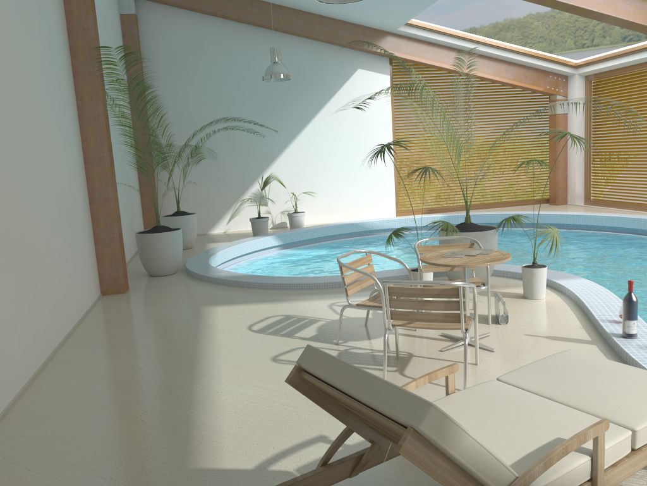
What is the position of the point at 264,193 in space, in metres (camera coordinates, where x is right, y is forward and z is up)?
(-1.33, 12.61, 1.10)

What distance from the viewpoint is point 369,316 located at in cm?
547

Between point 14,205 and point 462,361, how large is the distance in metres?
3.63

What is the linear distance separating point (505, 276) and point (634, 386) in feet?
13.9

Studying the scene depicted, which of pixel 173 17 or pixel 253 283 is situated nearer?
pixel 253 283

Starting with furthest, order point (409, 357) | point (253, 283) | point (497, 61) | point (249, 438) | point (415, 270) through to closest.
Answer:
point (497, 61), point (253, 283), point (415, 270), point (409, 357), point (249, 438)

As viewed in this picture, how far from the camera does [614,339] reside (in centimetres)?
419

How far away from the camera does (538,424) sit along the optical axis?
228cm

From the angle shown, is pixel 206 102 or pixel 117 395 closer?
pixel 117 395

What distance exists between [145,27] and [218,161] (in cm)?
310

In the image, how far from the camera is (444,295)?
145 inches

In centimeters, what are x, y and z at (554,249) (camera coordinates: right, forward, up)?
(396, 961, -10)

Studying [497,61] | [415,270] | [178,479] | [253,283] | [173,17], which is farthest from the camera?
[497,61]

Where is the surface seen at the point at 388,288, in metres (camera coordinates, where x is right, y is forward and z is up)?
(0.44, 3.80, -0.31)

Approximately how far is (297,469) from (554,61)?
1241 cm

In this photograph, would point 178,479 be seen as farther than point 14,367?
No

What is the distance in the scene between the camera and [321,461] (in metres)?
2.29

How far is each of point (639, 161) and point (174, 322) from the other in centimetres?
1068

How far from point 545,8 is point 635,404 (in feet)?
60.1

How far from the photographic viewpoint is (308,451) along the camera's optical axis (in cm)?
304

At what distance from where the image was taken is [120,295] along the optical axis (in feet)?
23.2

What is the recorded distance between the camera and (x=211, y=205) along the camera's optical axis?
1242cm

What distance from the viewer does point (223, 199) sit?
40.9 ft
